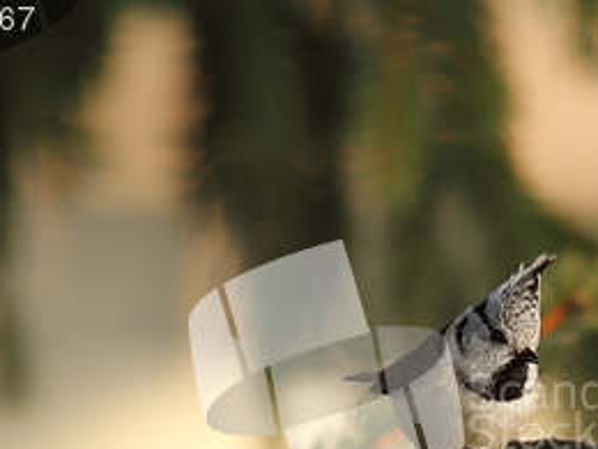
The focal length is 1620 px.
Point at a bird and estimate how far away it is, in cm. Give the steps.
Location: (477, 371)
Edges: (415, 445), (555, 256)
Span in the image = √((555 - 415)² + (445 - 256)²) = 235 px
True span ≈ 8.0 cm
Distance = focal length · true span / span in the image = 1620 · 8.0 / 235 = 55.1 cm
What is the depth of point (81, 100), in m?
0.672
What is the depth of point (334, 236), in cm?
70.3
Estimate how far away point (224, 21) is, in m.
0.678
